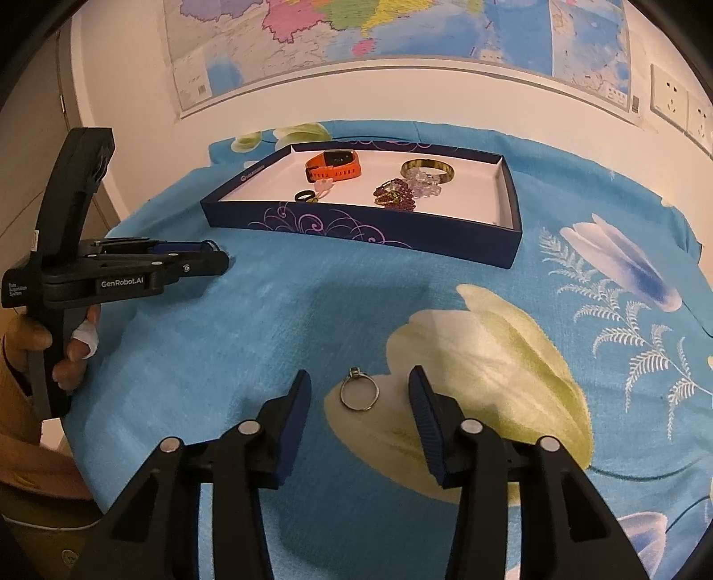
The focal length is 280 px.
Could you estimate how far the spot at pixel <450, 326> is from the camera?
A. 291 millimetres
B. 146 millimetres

B

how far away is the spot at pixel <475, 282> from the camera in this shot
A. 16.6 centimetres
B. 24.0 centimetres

A

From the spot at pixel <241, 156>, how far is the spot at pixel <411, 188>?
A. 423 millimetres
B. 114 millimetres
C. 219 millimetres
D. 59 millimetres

A

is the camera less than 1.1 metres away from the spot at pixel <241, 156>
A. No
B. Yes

B

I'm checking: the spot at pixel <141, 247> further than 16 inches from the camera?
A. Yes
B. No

B

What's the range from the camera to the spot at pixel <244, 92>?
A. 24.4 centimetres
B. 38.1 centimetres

B

